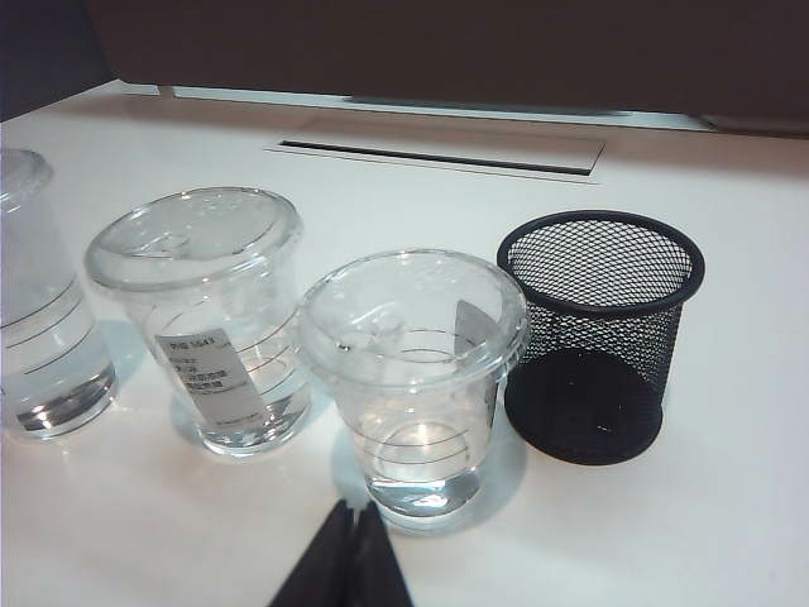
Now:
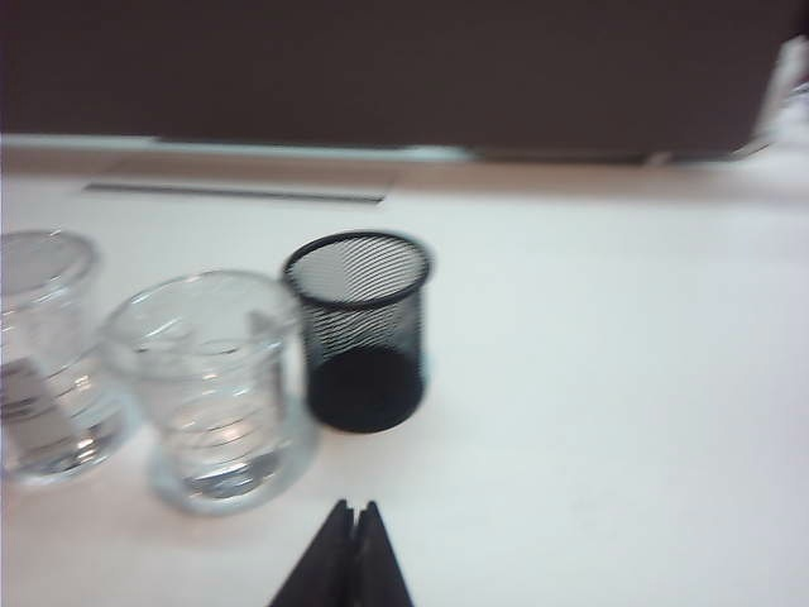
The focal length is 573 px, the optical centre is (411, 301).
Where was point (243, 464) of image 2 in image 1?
[440, 484]
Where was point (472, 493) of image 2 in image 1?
[728, 576]
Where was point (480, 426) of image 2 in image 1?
[737, 481]
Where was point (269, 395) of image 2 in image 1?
[483, 414]
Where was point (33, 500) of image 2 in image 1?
[215, 475]
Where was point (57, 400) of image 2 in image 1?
[248, 375]
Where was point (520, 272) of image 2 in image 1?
[781, 274]
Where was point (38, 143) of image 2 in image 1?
[244, 99]
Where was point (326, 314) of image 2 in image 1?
[552, 316]
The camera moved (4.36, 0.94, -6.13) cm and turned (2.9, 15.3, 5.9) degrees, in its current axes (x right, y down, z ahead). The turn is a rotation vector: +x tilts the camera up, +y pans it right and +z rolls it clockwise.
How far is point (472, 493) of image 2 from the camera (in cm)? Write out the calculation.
In image 1: (728, 576)
Lens distortion: small
With the camera's turn undone = (728, 576) rotated by (-2.9, -15.3, -5.9) degrees = (580, 557)
Shift in x = 580 - 472 = 108 px
Pixels from centre = 580 - 411 = 169 px
Depth = (focal length × move right - pixels from centre × move ahead) / shift = (573 × 4.36 - 169 × (-6.13)) / 108 = (2498.28 - (-1035.97)) / 108 = 3534.25 / 108 = 32.7 cm
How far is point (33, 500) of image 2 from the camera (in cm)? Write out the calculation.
In image 1: (215, 475)
Lens distortion: small
With the camera's turn undone = (215, 475) rotated by (-2.9, -15.3, -5.9) degrees = (41, 566)
Shift in y = 566 - 500 = 66 px
Pixels from centre = 566 - 301 = 265 px
Depth = (focal length × move down - pixels from centre × move ahead) / shift = (573 × 0.94 - 265 × (-6.13)) / 66 = (538.62 - (-1624.45)) / 66 = 2163.07 / 66 = 32.8 cm
